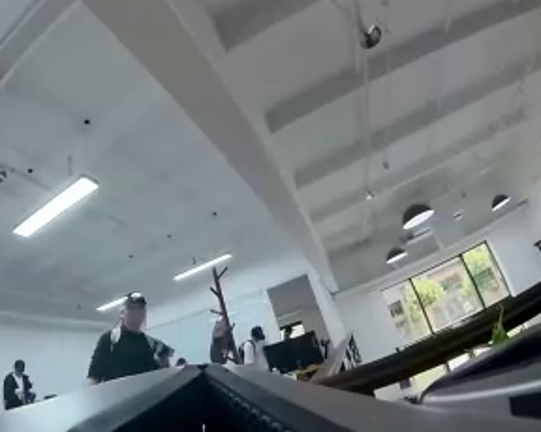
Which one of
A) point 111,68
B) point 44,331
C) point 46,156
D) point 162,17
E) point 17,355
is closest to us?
point 162,17

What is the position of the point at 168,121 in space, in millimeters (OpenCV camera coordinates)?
(-1144, -1119, 3052)

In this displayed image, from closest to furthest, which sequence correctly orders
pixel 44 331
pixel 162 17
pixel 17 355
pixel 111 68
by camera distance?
pixel 162 17
pixel 111 68
pixel 17 355
pixel 44 331

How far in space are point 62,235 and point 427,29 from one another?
20.401 feet

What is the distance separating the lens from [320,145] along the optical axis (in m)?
4.621

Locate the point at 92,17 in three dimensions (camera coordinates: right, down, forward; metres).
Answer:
(-1.338, -1.656, 1.748)

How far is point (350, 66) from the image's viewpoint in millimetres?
3491

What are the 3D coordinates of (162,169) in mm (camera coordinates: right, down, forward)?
(-1461, -653, 3680)

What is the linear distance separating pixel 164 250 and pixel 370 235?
18.024 ft

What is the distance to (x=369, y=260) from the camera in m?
7.694

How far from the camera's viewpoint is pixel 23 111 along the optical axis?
2047 millimetres

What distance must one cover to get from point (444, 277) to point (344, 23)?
6.966 meters

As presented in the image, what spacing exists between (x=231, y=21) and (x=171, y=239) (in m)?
4.166

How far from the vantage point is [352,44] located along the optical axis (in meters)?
3.182

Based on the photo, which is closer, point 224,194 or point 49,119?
point 49,119

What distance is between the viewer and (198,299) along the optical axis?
6.172 metres

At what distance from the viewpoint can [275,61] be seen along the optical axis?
303.0 cm

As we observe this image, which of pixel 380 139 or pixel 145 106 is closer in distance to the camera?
pixel 145 106

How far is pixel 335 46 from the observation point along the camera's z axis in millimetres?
3129

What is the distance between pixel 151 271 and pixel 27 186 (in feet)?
13.673

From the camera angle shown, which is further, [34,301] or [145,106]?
[34,301]

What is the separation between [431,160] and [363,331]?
446.7 centimetres

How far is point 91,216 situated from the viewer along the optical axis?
385.2 centimetres
